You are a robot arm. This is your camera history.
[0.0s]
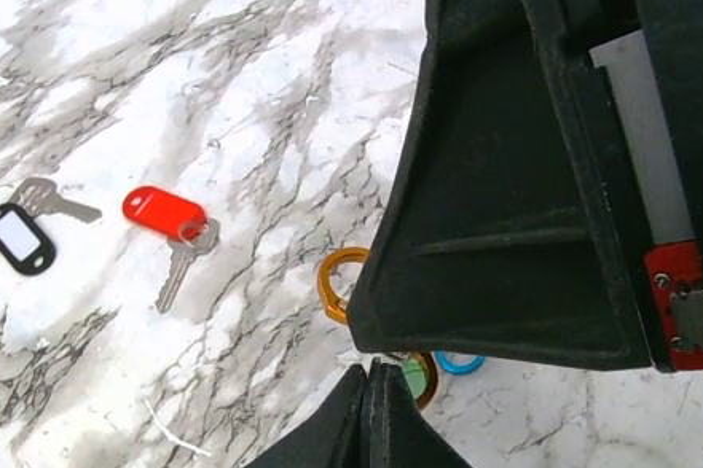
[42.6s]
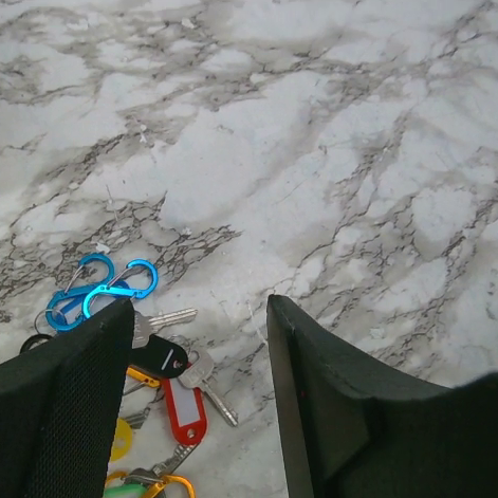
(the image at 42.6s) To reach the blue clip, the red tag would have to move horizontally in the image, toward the left.
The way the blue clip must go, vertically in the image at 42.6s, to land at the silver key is down.
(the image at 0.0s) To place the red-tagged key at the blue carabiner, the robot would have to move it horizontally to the right in the image.
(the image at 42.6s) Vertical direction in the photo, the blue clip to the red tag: down.
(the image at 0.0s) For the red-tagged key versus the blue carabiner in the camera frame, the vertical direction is up.
